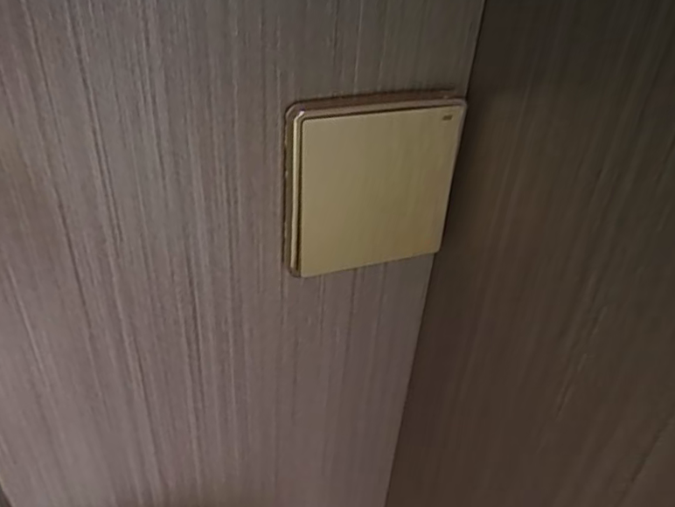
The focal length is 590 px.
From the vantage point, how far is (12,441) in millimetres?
291

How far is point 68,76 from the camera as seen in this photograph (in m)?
0.209

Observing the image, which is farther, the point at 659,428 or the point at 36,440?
the point at 36,440

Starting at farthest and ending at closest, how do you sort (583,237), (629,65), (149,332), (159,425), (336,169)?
(159,425) > (149,332) > (336,169) > (583,237) > (629,65)

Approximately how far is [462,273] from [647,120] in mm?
141

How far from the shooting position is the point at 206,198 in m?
0.257

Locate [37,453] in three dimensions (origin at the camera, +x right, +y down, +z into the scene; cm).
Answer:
(-15.4, 10.2, 30.1)

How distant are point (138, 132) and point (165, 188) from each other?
0.027 m

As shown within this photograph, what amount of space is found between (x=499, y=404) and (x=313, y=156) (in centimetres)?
16.8

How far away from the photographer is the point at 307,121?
24.1 centimetres

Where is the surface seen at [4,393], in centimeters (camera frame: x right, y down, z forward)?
(-15.5, 6.5, 27.4)

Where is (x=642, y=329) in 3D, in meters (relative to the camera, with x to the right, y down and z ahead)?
(0.107, 0.027, 0.207)

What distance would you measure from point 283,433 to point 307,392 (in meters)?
0.035

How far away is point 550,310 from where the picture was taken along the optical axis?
0.252 m

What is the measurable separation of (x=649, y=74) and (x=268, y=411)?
0.265 m

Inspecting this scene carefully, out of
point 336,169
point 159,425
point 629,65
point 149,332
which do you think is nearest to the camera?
point 629,65

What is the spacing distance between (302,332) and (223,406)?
64mm

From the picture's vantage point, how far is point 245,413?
0.345 metres

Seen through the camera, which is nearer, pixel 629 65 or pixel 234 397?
pixel 629 65

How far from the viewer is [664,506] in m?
0.209

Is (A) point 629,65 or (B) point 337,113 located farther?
(B) point 337,113

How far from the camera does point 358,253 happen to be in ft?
0.932

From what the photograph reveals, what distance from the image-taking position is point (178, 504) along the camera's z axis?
36.5 centimetres
